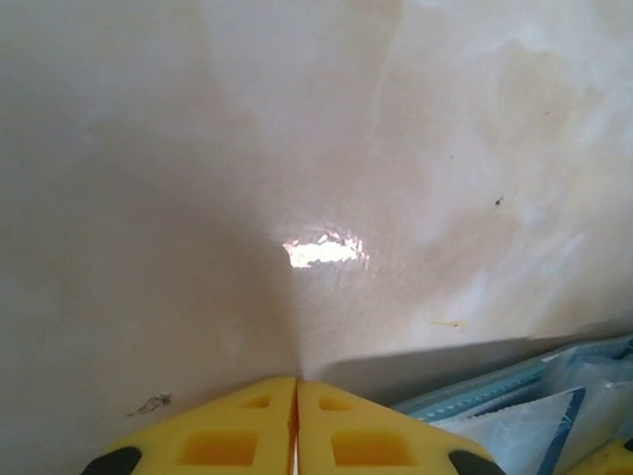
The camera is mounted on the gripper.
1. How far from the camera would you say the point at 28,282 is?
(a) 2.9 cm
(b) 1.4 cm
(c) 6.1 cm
(c) 6.1 cm
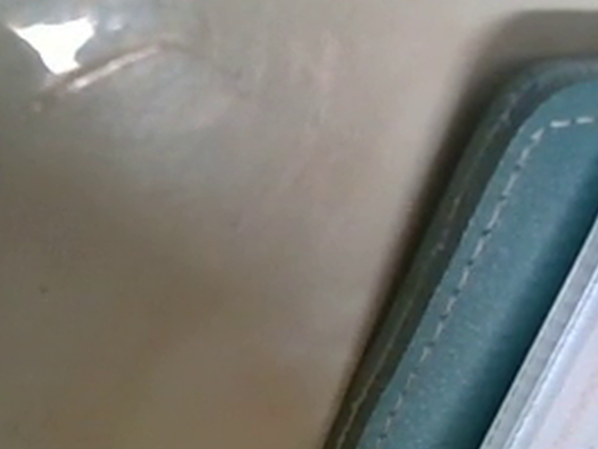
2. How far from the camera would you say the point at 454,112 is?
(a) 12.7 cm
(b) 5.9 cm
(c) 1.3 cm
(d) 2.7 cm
(b) 5.9 cm
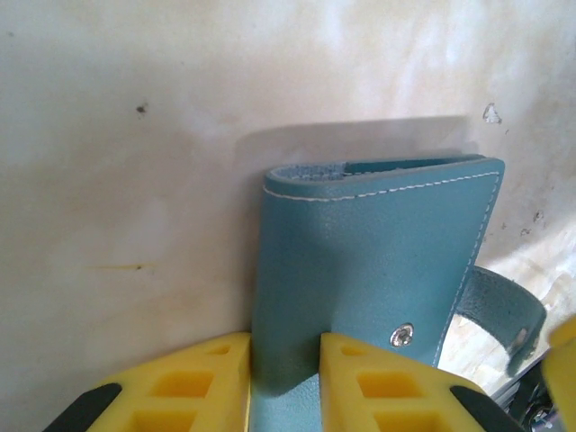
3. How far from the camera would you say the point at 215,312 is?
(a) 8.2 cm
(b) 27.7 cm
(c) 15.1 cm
(a) 8.2 cm
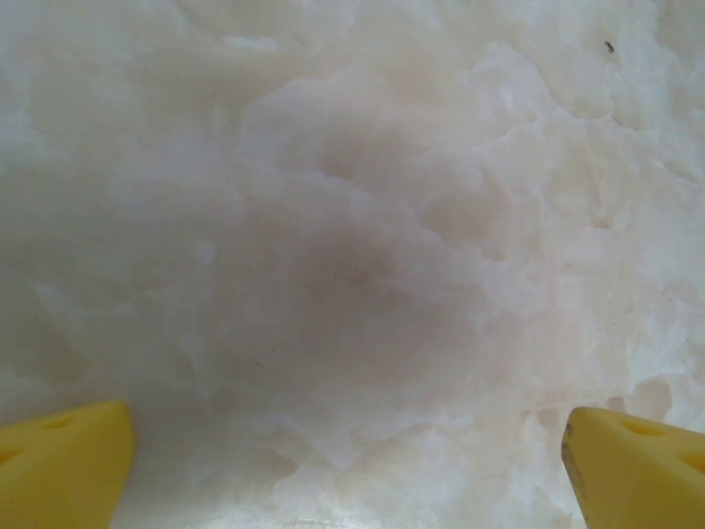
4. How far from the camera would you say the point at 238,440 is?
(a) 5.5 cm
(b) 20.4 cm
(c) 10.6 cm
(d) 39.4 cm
(c) 10.6 cm
